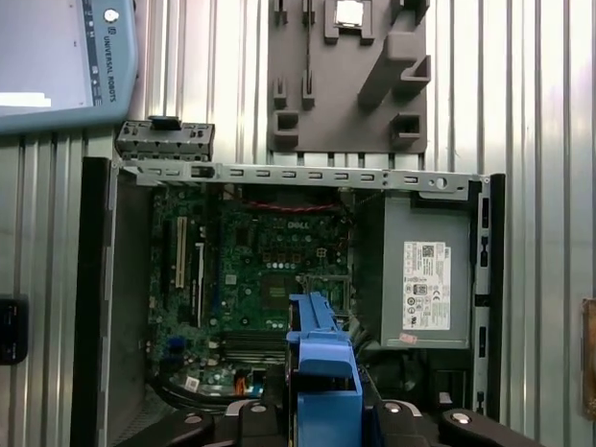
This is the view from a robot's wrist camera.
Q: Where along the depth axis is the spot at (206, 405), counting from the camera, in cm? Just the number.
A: 39.0
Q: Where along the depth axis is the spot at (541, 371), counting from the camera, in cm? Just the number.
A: 49.6
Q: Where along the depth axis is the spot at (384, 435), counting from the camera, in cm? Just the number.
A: 9.7
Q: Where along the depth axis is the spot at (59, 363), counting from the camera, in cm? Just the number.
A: 47.4
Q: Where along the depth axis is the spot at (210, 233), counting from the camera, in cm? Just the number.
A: 41.9
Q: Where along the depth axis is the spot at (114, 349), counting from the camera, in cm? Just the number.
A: 33.4
